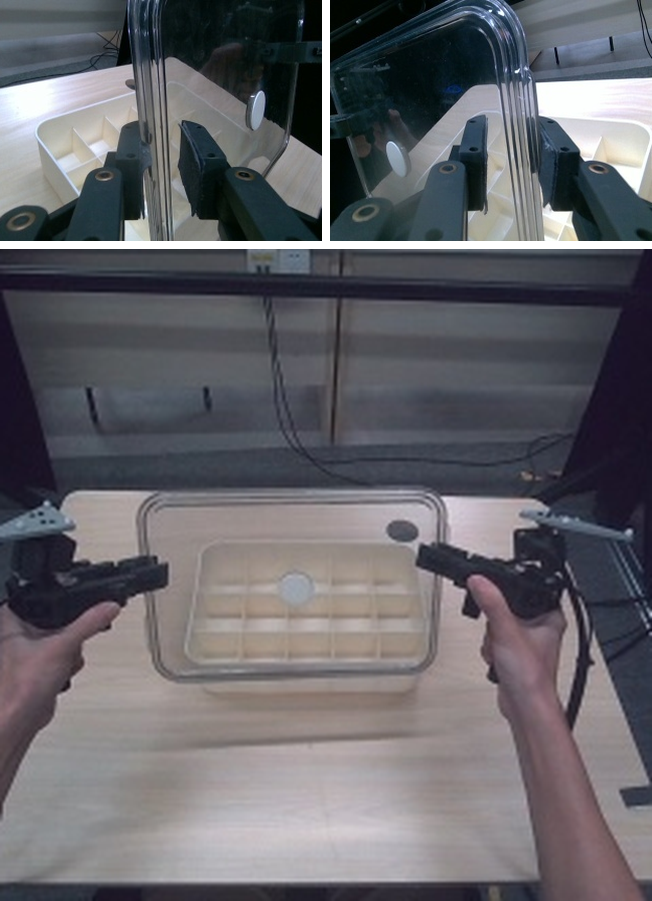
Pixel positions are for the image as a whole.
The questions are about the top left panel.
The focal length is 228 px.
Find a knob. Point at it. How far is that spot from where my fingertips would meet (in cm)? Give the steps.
Where the fingertips would meet: at (159, 140), depth ~ 11.4 cm
Knob: at (256, 110), depth ~ 23.9 cm
Ahead = object depth - fingertip depth = 23.9 - 11.4 = 12.5 cm
Right of the fingertips ~ 11.4 cm
Down from the fingertips ~ -2.4 cm
Total distance = sqrt(ahead**2 + right**2 + down**2) = sqrt(12.5**2 + 11.4**2 + (-2.4)**2) = 17.1 cm
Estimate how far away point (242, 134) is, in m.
0.220
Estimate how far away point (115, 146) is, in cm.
36.6
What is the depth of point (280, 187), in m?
0.419
